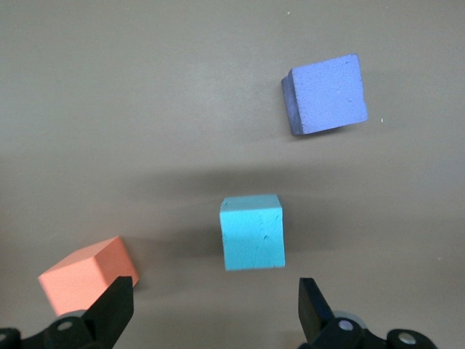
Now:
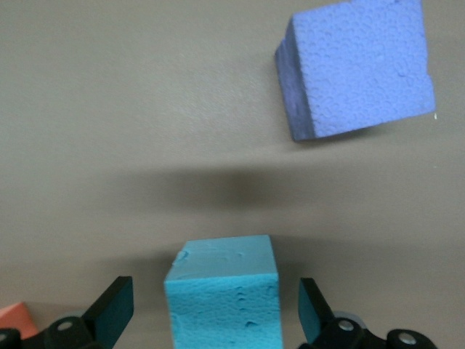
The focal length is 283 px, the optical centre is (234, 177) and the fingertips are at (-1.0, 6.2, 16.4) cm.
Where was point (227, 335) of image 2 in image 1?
[253, 243]
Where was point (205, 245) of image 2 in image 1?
[237, 199]
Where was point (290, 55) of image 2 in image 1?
[290, 87]
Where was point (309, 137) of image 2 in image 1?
[300, 133]
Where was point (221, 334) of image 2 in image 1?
[250, 242]
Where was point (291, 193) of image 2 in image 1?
[290, 170]
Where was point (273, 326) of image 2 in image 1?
[279, 237]
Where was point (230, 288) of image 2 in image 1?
[255, 216]
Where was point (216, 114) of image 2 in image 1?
[244, 118]
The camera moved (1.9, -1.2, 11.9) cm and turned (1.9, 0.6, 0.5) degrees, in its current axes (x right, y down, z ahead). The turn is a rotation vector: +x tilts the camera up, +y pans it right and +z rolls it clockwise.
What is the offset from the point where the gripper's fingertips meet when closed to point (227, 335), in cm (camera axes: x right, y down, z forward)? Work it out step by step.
In image 1: (253, 243)
Lens distortion: small
Without the rotation = (253, 243) rotated by (-1.9, -0.6, -0.5) degrees = (251, 253)
Shift in y = 253 - 335 = -82 px
Pixels from centre = 253 - 177 = 76 px
Depth = (focal length × move down - pixels from centre × move ahead) / shift = (283 × (-1.2) - 76 × 11.9) / (-82) = (-339.6 - 904.4) / (-82) = -1244 / (-82) = 15.2 cm
Right of the camera = (x - centre x) × depth / focal length = (227 - 234) × 15.2 / 283 = -0.4 cm
Down from the camera = (y - centre y) × depth / focal length = (335 - 177) × 15.2 / 283 = 8.5 cm
From the fingertips = (right, down, depth) - fingertips = (-0.4, 8.5, 15.2) - (-1.0, 6.2, 16.4) = (0.6, 2.3, -1.2) cm
Would closing now pinch that exact spot? no
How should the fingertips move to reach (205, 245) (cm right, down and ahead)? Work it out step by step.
In image 1: (237, 199)
Lens distortion: small
Without the rotation = (237, 199) rotated by (-1.9, -0.6, -0.5) degrees = (234, 208)
Shift in y = 208 - 245 = -37 px
Pixels from centre = 208 - 177 = 31 px
Depth = (focal length × move down - pixels from centre × move ahead) / shift = (283 × (-1.2) - 31 × 11.9) / (-37) = (-339.6 - 368.9) / (-37) = -708.5 / (-37) = 19.1 cm
Right of the camera = (x - centre x) × depth / focal length = (205 - 234) × 19.1 / 283 = -2.0 cm
Down from the camera = (y - centre y) × depth / focal length = (245 - 177) × 19.1 / 283 = 4.6 cm
From the fingertips = (right, down, depth) - fingertips = (-2.0, 4.6, 19.1) - (-1.0, 6.2, 16.4) = (-1.0, -1.6, 2.7) cm
Would closing now pinch that exact spot? no
